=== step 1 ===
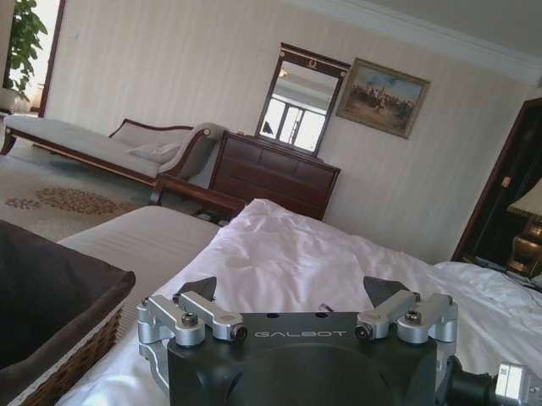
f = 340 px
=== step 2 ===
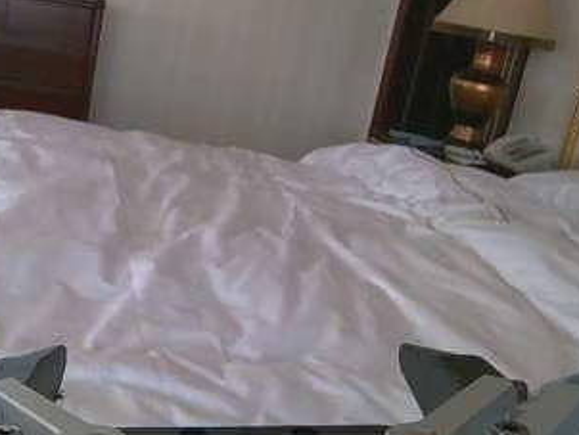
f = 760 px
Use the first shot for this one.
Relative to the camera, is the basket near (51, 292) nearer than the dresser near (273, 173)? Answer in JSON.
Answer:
{"answer": true}
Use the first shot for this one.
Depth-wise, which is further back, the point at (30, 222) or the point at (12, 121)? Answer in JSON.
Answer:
{"answer": "point at (12, 121)"}
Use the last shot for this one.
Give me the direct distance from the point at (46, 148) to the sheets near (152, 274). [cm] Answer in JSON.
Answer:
{"answer_cm": 60}
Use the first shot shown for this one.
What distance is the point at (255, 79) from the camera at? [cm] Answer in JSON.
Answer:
{"answer_cm": 336}
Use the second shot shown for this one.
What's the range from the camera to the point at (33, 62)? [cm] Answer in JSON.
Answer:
{"answer_cm": 300}
